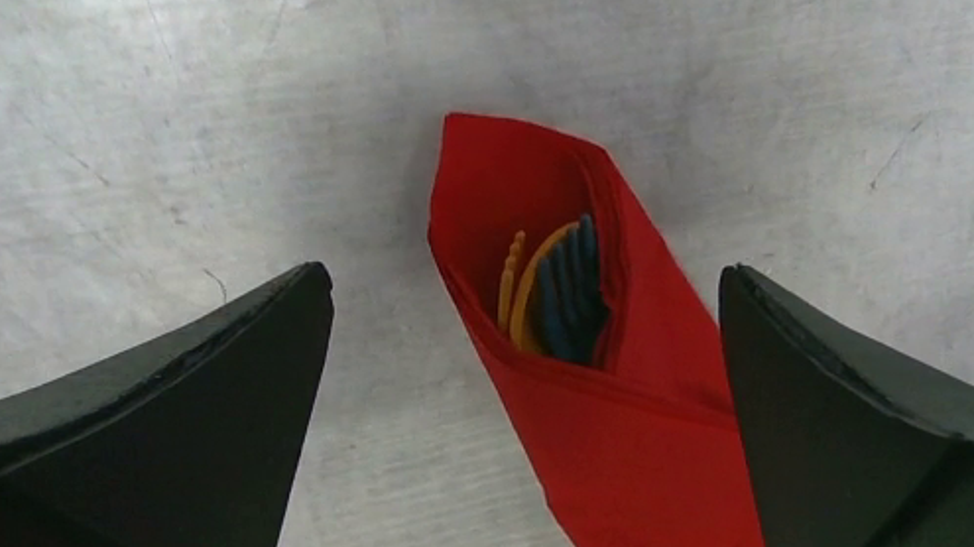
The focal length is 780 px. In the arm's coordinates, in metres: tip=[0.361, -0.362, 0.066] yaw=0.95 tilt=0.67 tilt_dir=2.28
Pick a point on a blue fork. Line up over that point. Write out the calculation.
Blue fork: at (571, 307)
Where the gripper would land: (505, 226)
Error right in the picture: about 0.016 m
Error up in the picture: about -0.018 m
Picture right, in the arm's axes = (cos(yaw), sin(yaw)) = (cos(0.95), sin(0.95)) = (0.582, 0.813)
Picture up, in the arm's axes = (-sin(yaw), cos(yaw)) = (-0.813, 0.582)
Move = error right * picture right + error up * picture up = 0.016 * (0.582, 0.813) + (-0.018) * (-0.813, 0.582) = (0.024, 0.003) m
Target = tip + move = (0.361, -0.362) + (0.024, 0.003) = (0.385, -0.359) m
Length of the move = sqrt(0.024^2 + 0.003^2) = 0.024 m
Lined up already (within 0.02 m)? 0.024 >= 0.02, so no
